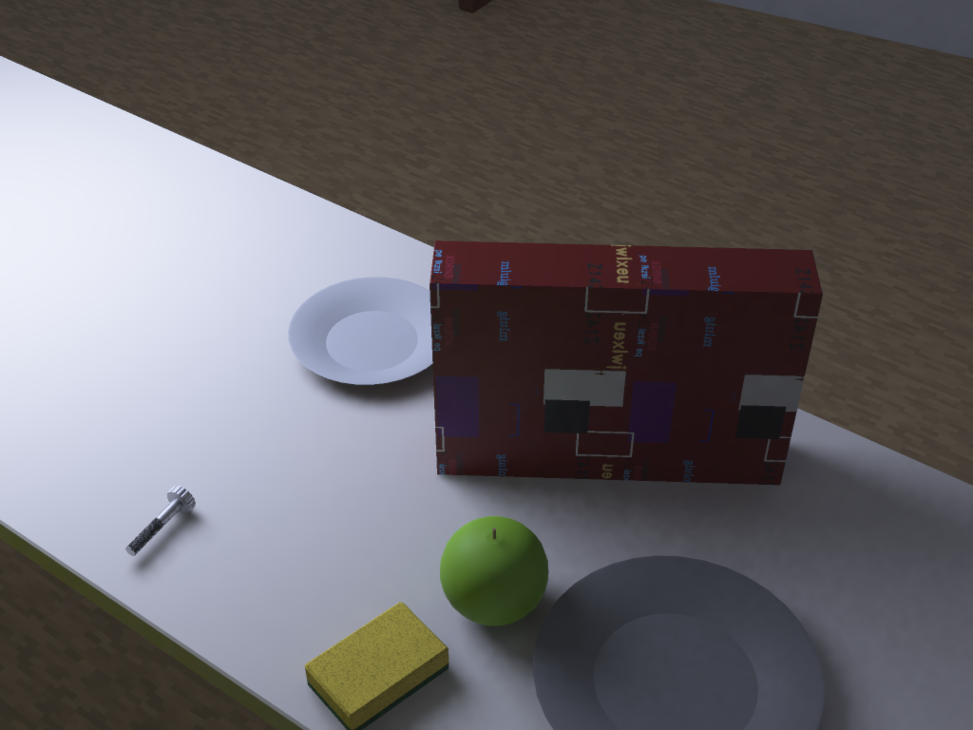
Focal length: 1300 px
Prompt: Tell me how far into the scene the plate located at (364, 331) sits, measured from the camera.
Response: The depth is 48.6 inches.

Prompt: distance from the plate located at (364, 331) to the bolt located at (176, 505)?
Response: The distance is about 10.5 inches.

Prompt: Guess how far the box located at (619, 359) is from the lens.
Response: Estimated at 39.6 inches.

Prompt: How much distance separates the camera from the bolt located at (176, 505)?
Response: About 41.6 inches from the camera.

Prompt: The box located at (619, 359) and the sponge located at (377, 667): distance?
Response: 11.6 inches

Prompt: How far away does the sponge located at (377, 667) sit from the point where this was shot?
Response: About 36.6 inches.

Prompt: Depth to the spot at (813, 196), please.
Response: It's 108.9 inches away.

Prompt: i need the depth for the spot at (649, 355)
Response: Depth: 39.4 inches.

